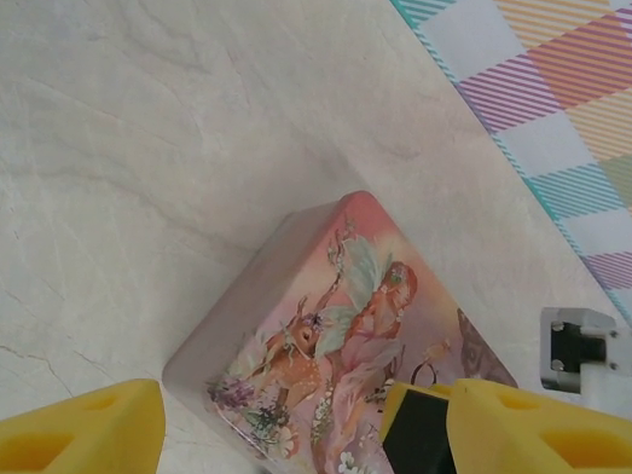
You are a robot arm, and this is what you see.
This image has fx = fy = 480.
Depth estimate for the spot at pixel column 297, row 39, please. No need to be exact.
Close to 425 millimetres.
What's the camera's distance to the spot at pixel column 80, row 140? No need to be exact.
The depth is 303 millimetres.
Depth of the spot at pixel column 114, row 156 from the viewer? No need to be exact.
The spot at pixel column 114, row 156 sits about 315 millimetres away.
